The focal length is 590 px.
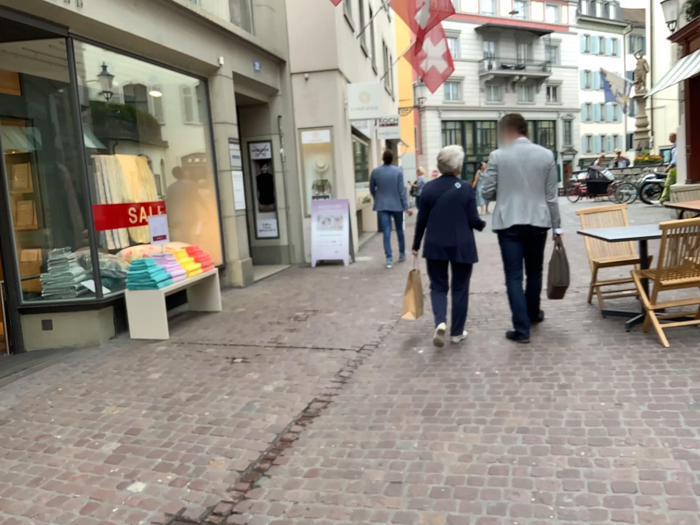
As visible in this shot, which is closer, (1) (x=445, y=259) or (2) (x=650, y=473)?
(2) (x=650, y=473)

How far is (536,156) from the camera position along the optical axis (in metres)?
4.60

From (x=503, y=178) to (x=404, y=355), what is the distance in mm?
1595

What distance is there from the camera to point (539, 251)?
4785mm

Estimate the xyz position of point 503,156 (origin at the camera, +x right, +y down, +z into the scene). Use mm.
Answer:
(1253, -842, 4625)

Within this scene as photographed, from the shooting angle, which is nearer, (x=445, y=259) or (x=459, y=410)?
(x=459, y=410)

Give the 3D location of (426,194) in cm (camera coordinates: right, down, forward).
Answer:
(66, -55, 468)

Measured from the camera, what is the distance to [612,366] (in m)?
3.88

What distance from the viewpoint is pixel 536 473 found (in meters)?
2.69

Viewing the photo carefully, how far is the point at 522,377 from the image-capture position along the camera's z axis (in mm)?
3865

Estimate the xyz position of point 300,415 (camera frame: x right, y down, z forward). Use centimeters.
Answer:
(-27, 96, 368)

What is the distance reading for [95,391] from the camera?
4.31 metres

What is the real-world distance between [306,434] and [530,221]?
2478 millimetres

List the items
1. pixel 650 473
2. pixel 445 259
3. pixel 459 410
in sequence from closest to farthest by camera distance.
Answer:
1. pixel 650 473
2. pixel 459 410
3. pixel 445 259

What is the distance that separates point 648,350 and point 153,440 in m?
3.37

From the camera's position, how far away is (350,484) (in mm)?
2812

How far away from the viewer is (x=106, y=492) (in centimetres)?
296

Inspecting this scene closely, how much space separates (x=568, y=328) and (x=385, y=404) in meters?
2.03

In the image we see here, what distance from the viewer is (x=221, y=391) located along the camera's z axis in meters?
4.20

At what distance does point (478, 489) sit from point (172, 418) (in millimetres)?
2062

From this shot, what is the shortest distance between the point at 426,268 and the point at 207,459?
2.37 metres

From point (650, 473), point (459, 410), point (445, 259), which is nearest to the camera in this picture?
point (650, 473)
